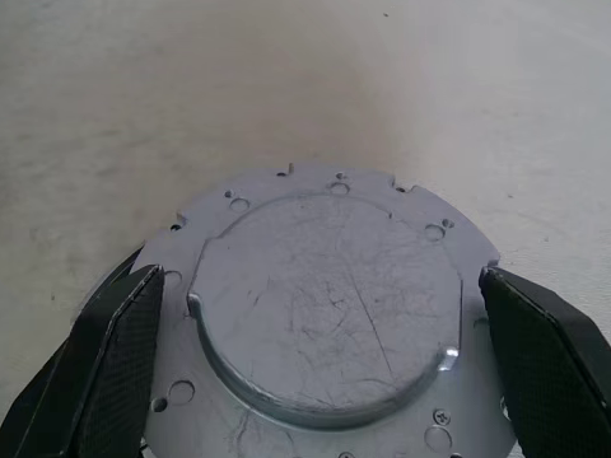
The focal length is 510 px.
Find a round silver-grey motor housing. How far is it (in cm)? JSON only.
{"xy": [326, 381], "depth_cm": 8.4}
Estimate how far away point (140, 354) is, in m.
0.084
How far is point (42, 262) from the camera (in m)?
0.151
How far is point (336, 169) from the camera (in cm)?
12.0
